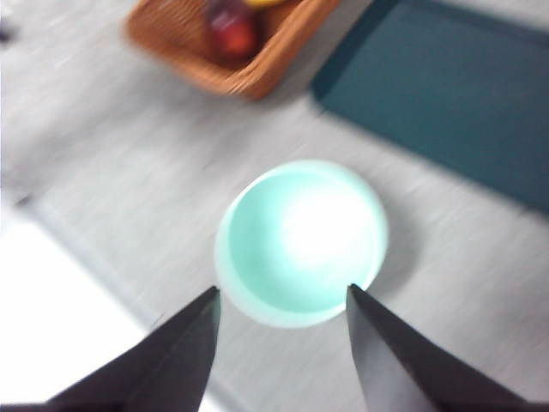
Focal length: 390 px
Prompt: Is the blurred dark red fruit at x=233, y=35 on the left or right of the gripper as seen in the photo?
Response: left

Prompt: if the hand moves 700 mm straight ahead, does it still fall short of the blurred dark red fruit at x=233, y=35
Answer yes or no.
Response: no

